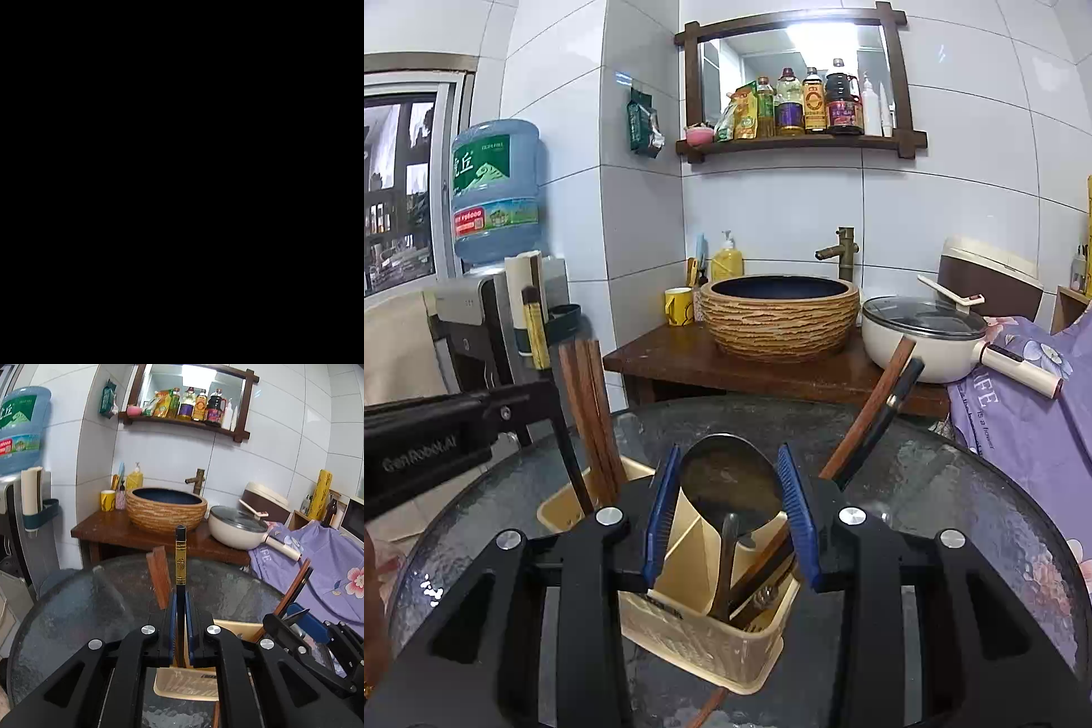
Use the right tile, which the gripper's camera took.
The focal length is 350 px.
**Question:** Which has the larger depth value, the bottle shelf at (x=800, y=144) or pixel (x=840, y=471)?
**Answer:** bottle shelf at (x=800, y=144)

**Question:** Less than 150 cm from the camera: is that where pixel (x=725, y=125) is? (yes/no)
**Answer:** Yes.

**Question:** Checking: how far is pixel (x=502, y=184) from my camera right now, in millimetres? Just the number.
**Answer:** 627

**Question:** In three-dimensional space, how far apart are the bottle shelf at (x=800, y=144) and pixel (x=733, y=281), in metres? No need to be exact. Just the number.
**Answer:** 0.46

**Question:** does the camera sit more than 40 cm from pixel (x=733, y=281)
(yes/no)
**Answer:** Yes.

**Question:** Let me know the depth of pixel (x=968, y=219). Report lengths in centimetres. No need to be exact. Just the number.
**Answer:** 76

